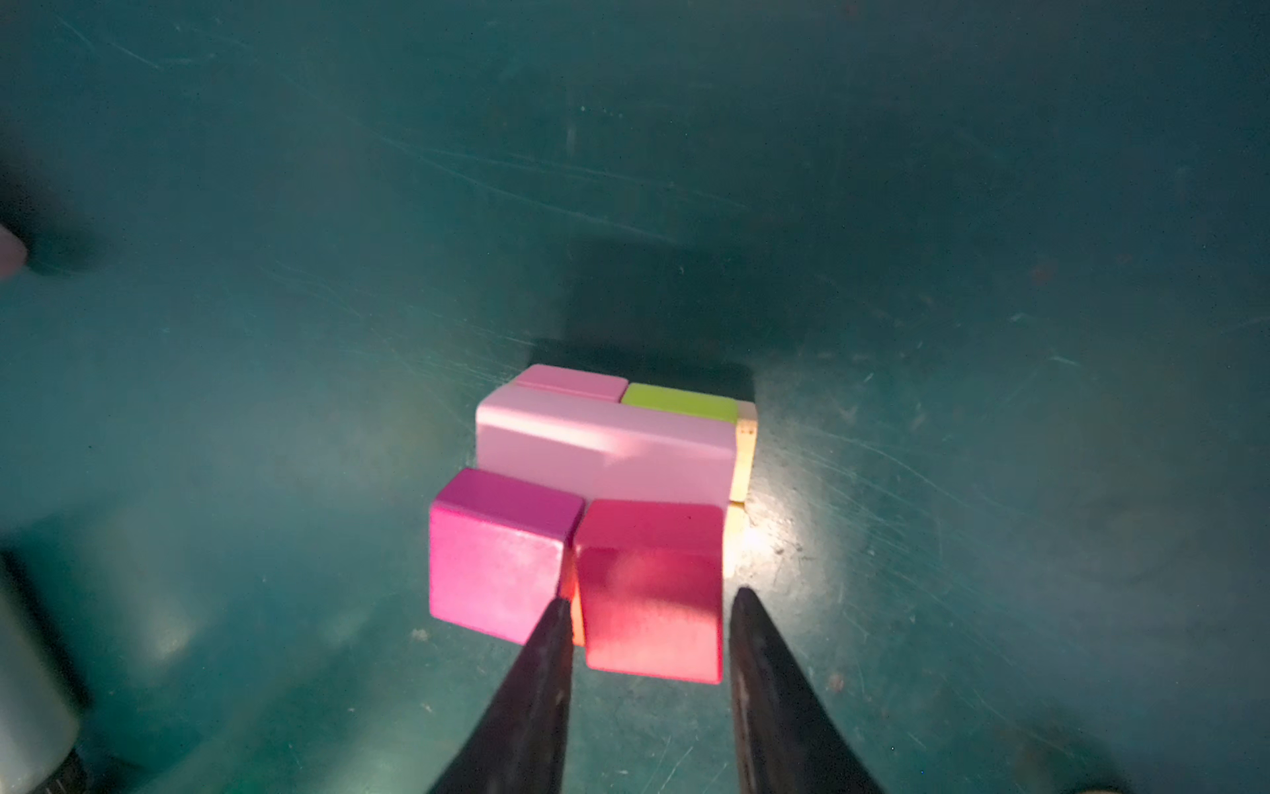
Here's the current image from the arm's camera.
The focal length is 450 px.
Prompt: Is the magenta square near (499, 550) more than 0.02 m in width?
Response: yep

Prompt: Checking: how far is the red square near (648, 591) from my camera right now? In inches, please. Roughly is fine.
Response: 4 in

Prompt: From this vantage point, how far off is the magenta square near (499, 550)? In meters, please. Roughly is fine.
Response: 0.09 m

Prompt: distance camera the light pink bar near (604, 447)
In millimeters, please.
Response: 98 mm

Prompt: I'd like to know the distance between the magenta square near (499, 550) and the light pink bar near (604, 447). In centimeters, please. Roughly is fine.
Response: 3 cm

